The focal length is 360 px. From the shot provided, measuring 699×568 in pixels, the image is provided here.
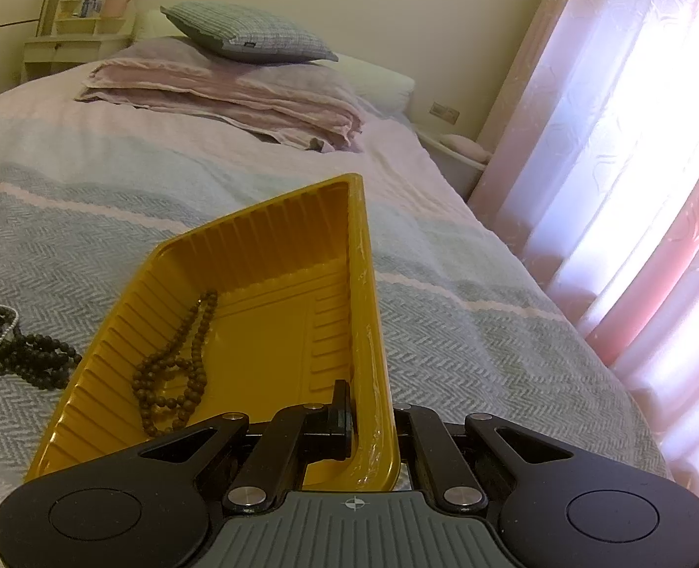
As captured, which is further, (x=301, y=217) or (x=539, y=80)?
(x=539, y=80)

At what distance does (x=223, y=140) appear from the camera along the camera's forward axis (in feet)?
2.216

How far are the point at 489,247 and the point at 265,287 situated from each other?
474 millimetres

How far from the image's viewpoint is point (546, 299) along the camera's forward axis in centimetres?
54.4

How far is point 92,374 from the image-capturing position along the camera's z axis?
173 mm

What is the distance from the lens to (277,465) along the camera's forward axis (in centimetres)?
6.4

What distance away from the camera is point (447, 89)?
1817 mm

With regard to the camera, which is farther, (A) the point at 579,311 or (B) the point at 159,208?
(A) the point at 579,311

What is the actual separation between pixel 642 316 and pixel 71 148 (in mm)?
1355

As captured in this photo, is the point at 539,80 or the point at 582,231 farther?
the point at 539,80

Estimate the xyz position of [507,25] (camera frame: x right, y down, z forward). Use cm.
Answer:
(87.3, -146.1, 154.8)

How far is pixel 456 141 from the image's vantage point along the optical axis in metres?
1.655

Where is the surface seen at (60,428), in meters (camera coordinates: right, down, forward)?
(-0.151, 0.073, 0.137)

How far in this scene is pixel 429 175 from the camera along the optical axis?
94.9cm

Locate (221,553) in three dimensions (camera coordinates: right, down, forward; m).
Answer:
(-0.018, 0.037, 0.039)

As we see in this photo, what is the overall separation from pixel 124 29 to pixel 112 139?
1578mm

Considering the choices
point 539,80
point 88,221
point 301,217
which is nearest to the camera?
point 301,217

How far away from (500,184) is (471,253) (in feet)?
3.912

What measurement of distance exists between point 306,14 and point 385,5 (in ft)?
1.335

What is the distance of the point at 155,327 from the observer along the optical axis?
0.844 feet

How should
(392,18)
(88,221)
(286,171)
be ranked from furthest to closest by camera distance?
(392,18) > (286,171) > (88,221)

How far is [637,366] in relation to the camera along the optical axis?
30.77 inches

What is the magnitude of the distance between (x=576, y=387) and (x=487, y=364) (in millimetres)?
134
